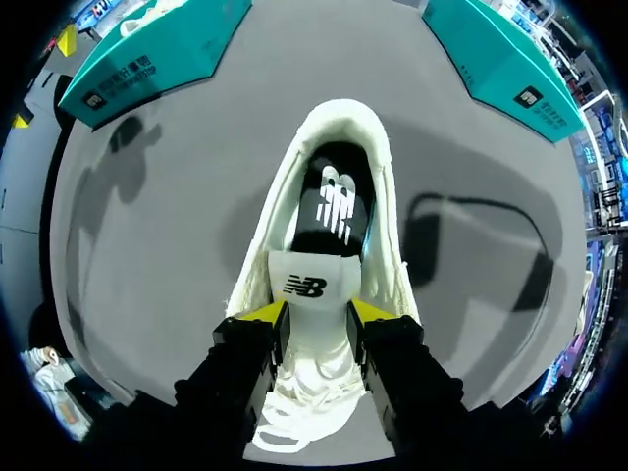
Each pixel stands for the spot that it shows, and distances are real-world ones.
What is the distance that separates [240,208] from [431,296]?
222mm

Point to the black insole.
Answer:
(336, 201)

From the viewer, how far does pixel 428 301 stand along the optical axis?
192 mm

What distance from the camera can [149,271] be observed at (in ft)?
0.629

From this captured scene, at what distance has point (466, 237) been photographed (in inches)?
7.88

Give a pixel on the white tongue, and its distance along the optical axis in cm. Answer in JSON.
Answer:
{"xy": [312, 288], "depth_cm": 11.0}

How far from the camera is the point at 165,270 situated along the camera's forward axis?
0.193m

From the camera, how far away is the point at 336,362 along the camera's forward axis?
12.0 cm

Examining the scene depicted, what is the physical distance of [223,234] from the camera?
198 mm

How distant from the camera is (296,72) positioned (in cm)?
22.1

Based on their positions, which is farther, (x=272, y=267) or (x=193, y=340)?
(x=193, y=340)

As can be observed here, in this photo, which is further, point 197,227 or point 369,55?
point 369,55

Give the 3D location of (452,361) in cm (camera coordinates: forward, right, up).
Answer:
(18.3, 17.2, -17.4)

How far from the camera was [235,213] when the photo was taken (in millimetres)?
200

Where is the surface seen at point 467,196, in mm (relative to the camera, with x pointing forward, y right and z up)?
(206, 182, 36)

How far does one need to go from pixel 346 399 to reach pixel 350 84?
0.331m

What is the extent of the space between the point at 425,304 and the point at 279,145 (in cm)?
23.3

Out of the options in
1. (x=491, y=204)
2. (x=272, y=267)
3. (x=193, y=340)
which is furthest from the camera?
(x=491, y=204)

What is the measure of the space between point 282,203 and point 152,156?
0.780 feet
